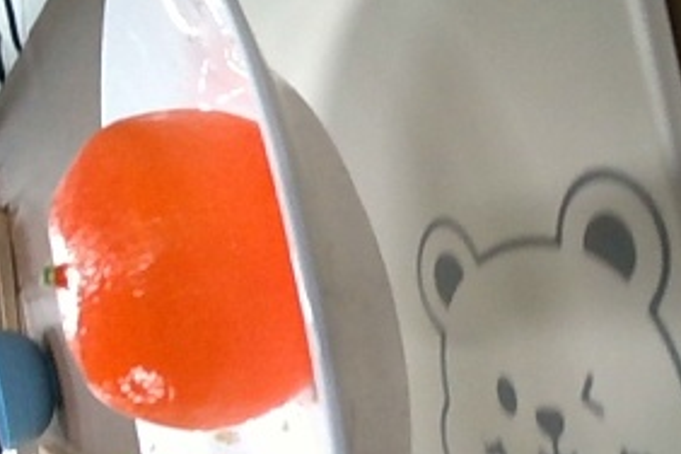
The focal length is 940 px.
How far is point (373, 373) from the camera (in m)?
0.161
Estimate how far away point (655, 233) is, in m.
0.195
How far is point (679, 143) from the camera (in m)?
0.180
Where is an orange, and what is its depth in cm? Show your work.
Pixel: (182, 310)
Edges: (141, 117), (205, 427)
Size in the image = √((205 - 141)² + (427 - 117)²) = 317 px
True size ≈ 6.9 cm
Depth = focal length × true size / size in the image = 940 × 6.9 / 317 = 20.5 cm
